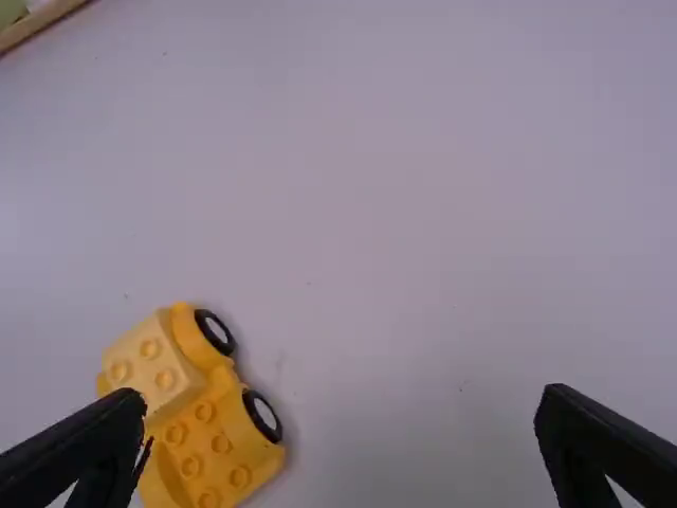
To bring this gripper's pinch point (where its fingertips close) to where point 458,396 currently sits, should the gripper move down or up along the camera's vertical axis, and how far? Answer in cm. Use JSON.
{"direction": "down", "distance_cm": 2.7}

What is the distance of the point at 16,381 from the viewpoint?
234 millimetres

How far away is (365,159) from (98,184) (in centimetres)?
17.6

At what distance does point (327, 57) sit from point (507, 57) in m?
0.110

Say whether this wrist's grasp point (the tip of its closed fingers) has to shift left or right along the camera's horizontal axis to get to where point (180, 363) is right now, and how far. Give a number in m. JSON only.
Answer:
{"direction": "left", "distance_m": 0.070}

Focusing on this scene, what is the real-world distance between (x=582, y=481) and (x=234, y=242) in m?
0.196

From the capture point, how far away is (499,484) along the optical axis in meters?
0.173

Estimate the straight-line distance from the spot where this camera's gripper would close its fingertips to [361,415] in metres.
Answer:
0.106

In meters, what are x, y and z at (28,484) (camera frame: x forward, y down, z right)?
(0.062, 0.034, -0.047)

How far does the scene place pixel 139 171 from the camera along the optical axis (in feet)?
0.874

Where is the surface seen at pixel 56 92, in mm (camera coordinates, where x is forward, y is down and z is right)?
(307, -124, -212)

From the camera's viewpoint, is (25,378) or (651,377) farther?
(25,378)

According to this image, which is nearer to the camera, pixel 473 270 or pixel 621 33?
pixel 473 270

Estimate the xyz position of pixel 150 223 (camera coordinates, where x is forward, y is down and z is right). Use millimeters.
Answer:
(251, -21, -115)

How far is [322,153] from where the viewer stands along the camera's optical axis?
0.244m

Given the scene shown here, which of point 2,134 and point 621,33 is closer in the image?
point 621,33

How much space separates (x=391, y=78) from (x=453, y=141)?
5.9 centimetres

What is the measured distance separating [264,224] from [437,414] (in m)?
0.134

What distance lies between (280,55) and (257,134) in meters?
0.063

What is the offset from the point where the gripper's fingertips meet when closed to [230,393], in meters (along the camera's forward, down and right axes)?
(0.090, 0.025, -0.050)

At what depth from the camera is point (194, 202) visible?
0.250m

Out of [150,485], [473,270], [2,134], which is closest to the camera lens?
[150,485]

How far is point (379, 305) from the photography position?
0.208 m

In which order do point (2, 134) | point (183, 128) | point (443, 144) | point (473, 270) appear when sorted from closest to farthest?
point (473, 270) < point (443, 144) < point (183, 128) < point (2, 134)

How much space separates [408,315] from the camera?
0.668 feet

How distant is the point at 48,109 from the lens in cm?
30.3

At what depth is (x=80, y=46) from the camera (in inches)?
12.58
